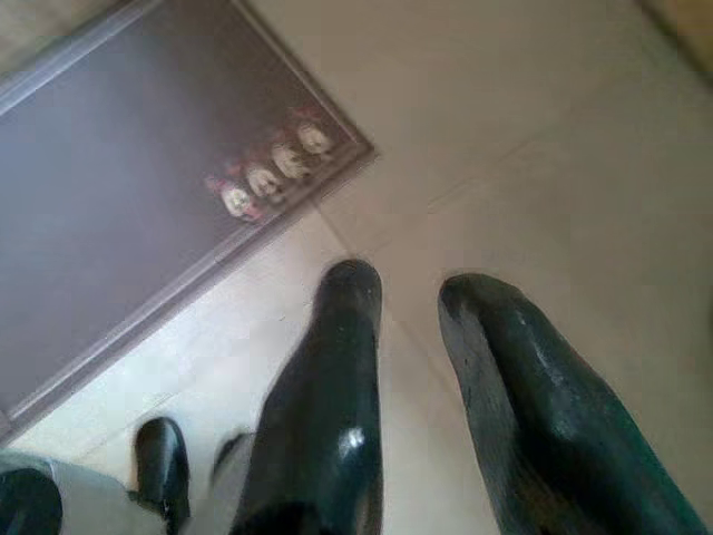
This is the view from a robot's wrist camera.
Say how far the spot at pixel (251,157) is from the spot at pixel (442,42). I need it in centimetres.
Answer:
39.6
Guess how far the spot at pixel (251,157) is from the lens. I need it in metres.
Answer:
0.699
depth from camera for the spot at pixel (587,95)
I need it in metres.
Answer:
0.873
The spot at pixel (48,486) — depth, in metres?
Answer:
0.284
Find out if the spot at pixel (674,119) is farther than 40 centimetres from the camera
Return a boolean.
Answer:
true
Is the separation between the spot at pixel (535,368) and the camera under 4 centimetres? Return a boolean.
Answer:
false
